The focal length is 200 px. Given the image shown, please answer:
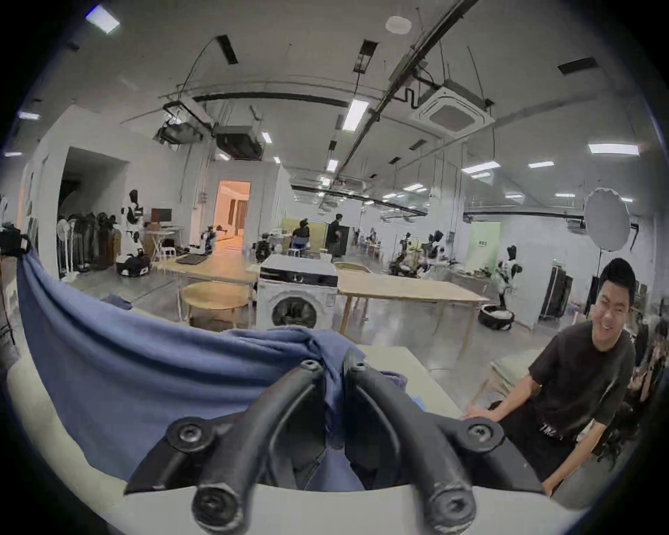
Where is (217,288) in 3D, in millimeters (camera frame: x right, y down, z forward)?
(-1215, 216, 1828)

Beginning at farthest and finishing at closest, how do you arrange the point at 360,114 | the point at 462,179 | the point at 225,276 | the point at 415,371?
the point at 462,179, the point at 360,114, the point at 225,276, the point at 415,371

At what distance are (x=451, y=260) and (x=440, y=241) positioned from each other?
490 mm

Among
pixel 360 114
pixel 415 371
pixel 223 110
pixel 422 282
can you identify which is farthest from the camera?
pixel 223 110

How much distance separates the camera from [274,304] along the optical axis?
140.8 centimetres

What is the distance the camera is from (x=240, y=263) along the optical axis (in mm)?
1785

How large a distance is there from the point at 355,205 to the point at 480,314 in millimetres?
6180

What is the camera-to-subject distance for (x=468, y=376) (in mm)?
1613

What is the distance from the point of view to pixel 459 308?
380.5 cm

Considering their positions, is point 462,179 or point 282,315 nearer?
point 282,315

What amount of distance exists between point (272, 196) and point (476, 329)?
6292 millimetres

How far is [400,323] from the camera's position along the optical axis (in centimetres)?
285.1

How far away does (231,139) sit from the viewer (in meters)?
4.017

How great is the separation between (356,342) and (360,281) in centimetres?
81.6

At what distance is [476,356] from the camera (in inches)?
77.38

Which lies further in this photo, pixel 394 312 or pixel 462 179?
pixel 462 179

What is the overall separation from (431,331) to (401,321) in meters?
0.500

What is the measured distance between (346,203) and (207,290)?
689.3cm

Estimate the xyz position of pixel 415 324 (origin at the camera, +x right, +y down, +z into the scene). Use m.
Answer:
(1.253, 0.881, 2.845)

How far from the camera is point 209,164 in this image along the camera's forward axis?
4.907 m

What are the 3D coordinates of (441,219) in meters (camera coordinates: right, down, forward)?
(3.502, -1.575, 5.769)

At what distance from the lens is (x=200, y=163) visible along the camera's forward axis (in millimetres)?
4456

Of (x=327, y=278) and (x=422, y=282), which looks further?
(x=422, y=282)
